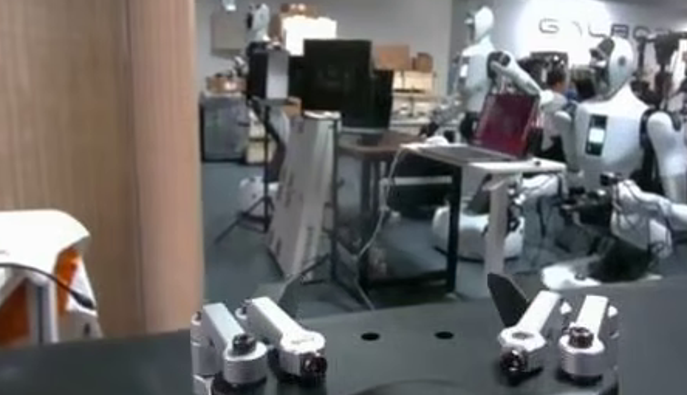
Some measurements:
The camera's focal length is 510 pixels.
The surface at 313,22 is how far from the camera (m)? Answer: 6.694 metres
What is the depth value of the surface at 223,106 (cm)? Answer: 577.7 centimetres
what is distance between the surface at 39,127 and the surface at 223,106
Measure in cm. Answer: 430.3 centimetres
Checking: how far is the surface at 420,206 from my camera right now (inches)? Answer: 160.6 inches
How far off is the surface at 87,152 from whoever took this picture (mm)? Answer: 1688 millimetres
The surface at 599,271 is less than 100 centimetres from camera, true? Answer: nope
